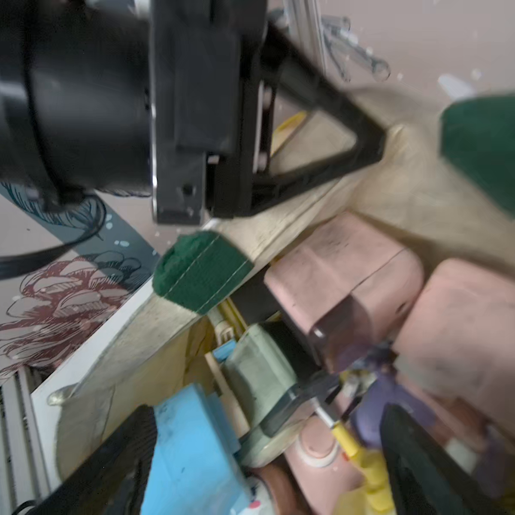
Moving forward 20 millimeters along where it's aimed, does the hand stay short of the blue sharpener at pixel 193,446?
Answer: yes
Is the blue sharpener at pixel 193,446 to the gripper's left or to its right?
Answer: left
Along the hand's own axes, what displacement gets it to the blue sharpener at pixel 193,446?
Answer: left 43 millimeters, then down 73 millimeters, then forward 36 millimeters
